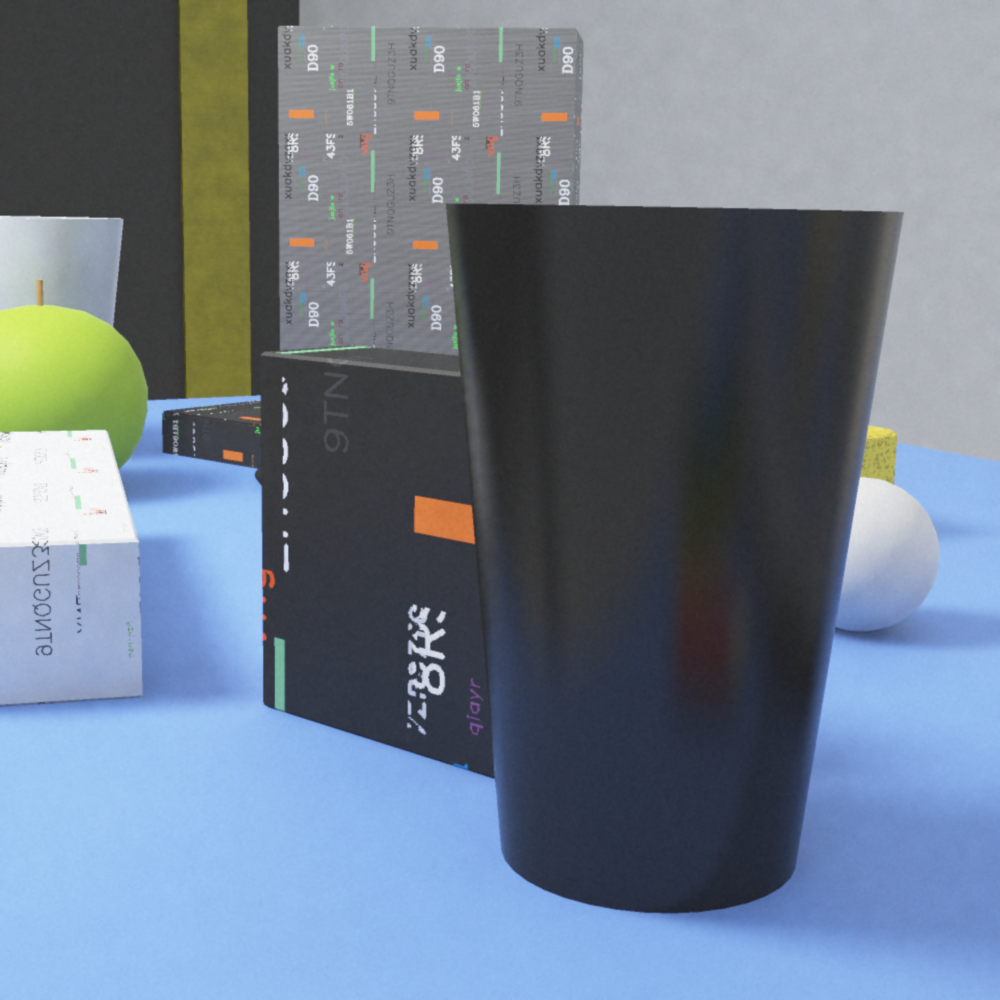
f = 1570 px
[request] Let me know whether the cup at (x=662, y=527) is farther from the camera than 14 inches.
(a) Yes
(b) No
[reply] b
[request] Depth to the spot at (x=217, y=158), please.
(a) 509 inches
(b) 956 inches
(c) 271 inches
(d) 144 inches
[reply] d
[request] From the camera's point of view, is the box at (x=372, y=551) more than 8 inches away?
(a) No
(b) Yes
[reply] b
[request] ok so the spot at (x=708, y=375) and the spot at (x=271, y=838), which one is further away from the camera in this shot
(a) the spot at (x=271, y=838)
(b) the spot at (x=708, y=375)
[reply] a
